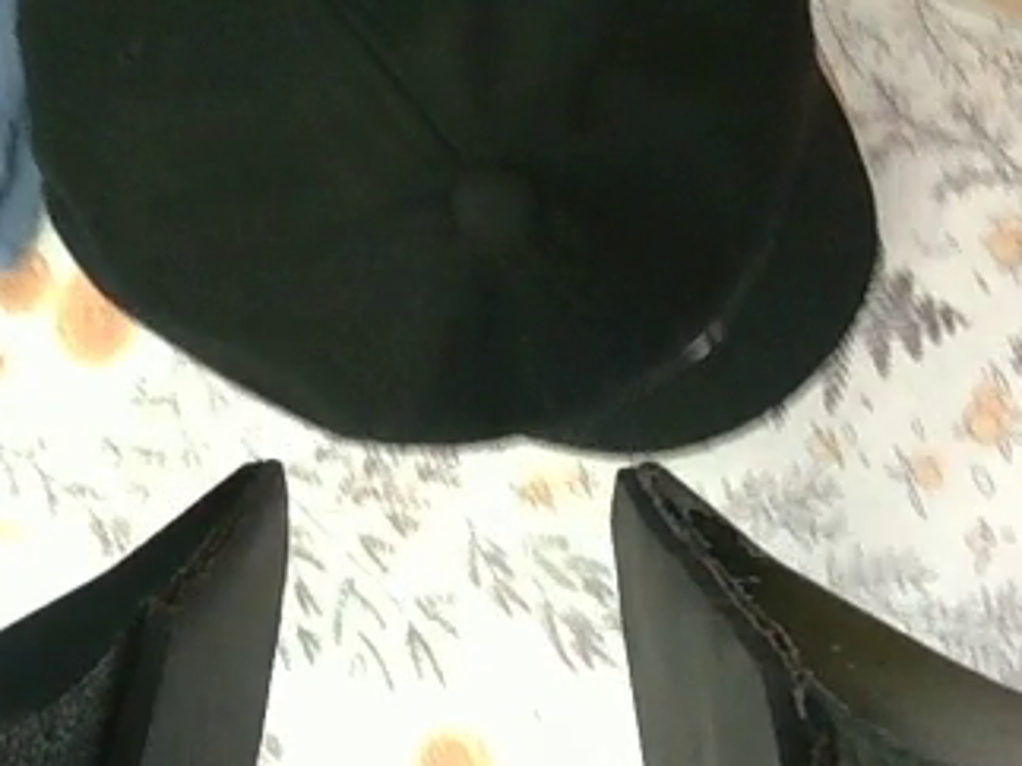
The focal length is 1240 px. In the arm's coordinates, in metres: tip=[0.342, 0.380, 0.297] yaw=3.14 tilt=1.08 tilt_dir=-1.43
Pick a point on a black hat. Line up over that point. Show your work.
Black hat: at (438, 118)
Where the gripper would land: (681, 539)
Error right in the picture ~ -0.019 m
Error up in the picture ~ 0.070 m
Picture right, in the arm's axes = (cos(yaw), sin(yaw)) = (cos(3.14), sin(3.14)) = (-1.000, 0.002)
Picture up, in the arm's axes = (-sin(yaw), cos(yaw)) = (-0.002, -1.000)
Move = error right * picture right + error up * picture up = -0.019 * (-1.000, 0.002) + 0.070 * (-0.002, -1.000) = (0.019, -0.070) m
New position = tip + move = (0.342, 0.380) + (0.019, -0.070) = (0.361, 0.310) m
Length of the move = sqrt(0.019**2 + (-0.070)**2) = 0.073 m
Lined up before the move (within 0.02 m)? 0.073 >= 0.02, so no
